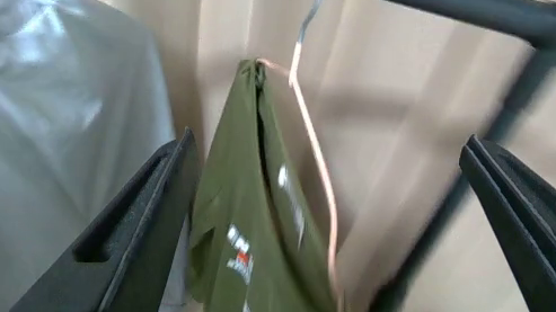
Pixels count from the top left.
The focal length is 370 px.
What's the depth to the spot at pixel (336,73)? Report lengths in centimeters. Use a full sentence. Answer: The camera sees the spot at pixel (336,73) at a depth of 50.8 centimeters.
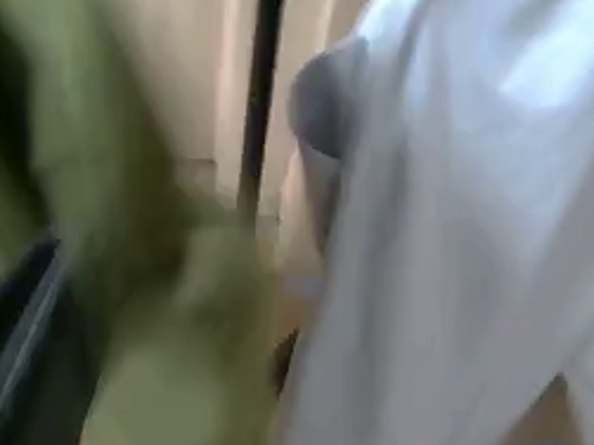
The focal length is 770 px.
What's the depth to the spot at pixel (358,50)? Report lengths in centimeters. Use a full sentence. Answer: The camera sees the spot at pixel (358,50) at a depth of 33.4 centimeters.
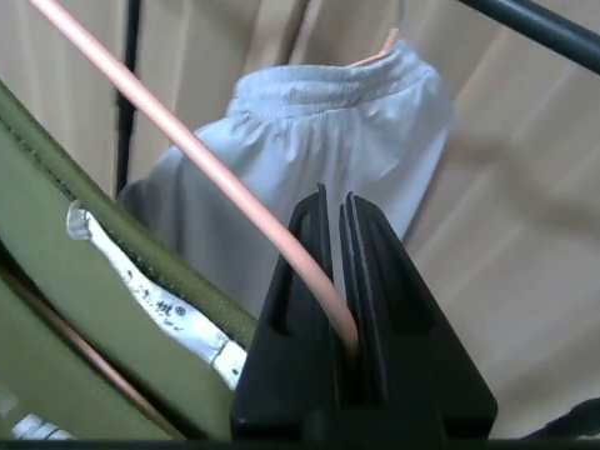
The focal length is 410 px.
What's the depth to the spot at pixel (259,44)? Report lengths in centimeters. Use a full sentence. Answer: The camera sees the spot at pixel (259,44) at a depth of 66.6 centimeters.
